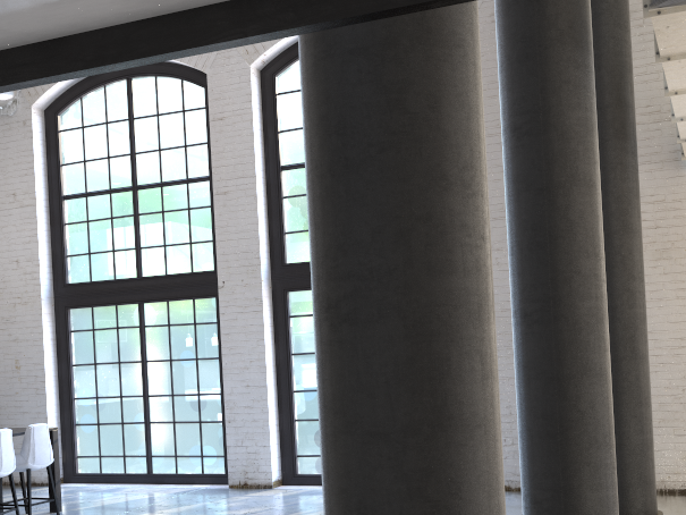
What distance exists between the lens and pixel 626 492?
27.6 ft

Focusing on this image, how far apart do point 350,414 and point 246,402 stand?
338 inches

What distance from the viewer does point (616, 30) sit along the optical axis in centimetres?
874

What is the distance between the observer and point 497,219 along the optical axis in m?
10.4

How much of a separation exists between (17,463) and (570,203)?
619 centimetres

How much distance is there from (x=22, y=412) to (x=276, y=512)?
4466mm

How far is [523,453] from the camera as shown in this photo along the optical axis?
5757 millimetres

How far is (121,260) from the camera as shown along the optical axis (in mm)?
12241

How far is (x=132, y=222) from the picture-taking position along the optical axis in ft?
40.1

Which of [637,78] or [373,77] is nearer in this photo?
[373,77]

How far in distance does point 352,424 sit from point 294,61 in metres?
9.21

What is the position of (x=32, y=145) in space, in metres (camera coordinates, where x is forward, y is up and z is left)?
(12.41, 1.40, 3.87)

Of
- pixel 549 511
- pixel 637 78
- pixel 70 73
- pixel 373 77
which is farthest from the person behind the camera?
pixel 637 78

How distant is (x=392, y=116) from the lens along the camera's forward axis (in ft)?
9.11

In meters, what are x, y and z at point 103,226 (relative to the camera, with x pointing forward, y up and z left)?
(12.36, 0.39, 2.97)

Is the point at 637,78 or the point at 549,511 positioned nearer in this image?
the point at 549,511

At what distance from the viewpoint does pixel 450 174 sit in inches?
110

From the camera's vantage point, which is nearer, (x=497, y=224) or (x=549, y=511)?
(x=549, y=511)

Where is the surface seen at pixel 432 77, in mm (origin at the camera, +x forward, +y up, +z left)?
(2804, 483, -239)

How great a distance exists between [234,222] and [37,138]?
3033 mm

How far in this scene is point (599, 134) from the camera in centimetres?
867

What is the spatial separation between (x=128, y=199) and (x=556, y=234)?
7.62 m

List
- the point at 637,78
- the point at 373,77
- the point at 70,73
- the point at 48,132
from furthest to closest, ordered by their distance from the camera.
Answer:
1. the point at 48,132
2. the point at 637,78
3. the point at 373,77
4. the point at 70,73
